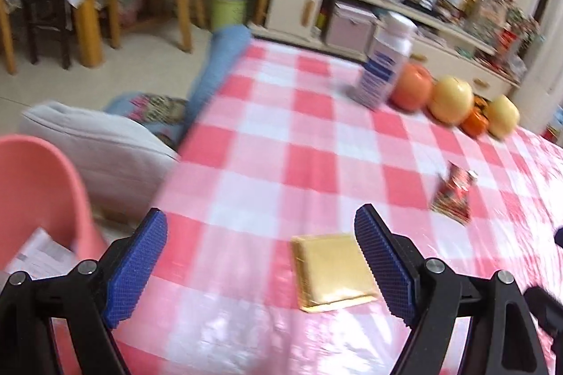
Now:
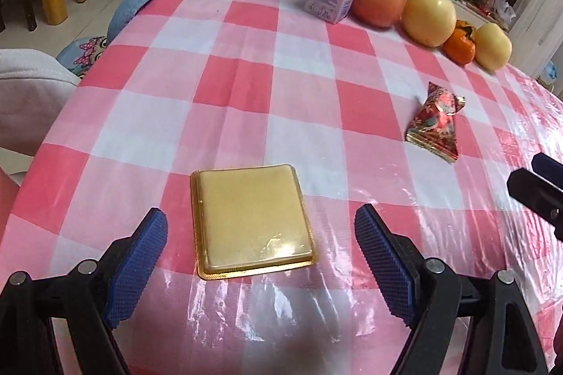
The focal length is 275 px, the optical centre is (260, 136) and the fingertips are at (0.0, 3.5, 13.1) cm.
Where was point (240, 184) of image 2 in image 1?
[330, 248]
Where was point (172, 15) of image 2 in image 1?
[248, 100]
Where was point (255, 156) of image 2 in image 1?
[332, 227]
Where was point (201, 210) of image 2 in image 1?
[304, 266]
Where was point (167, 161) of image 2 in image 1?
[271, 230]
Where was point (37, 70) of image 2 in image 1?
[135, 140]
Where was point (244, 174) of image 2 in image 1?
[332, 241]
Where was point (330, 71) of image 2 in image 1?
[377, 157]
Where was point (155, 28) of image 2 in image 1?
[236, 112]
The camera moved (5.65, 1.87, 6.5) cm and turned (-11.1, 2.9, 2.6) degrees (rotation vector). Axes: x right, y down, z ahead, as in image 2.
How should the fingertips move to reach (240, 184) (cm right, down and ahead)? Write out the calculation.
Match in image 1: (330, 248)
Lens distortion: too large to triangulate
Depth by eye ≈ 14.7 cm
Right of the camera = (x − centre x) × depth / focal length = (240 − 260) × 14.7 / 275 = -1.1 cm
Down from the camera = (y − centre y) × depth / focal length = (184 − 136) × 14.7 / 275 = 2.6 cm
Offset = (right, down, depth) − fingertips = (-1.1, 2.6, 14.7) − (0.0, 3.5, 13.1) = (-1.1, -0.9, 1.6) cm
Between the fingers? no
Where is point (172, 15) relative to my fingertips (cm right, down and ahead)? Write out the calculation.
Match in image 1: (248, 100)
Lens distortion: too large to triangulate
Depth by eye ≈ 25.6 cm
Right of the camera ≈ -9.1 cm
Down from the camera ≈ -12.6 cm
Offset = (right, down, depth) − fingertips = (-9.1, -12.6, 25.6) − (0.0, 3.5, 13.1) = (-9.1, -16.1, 12.5) cm
Between the fingers? no
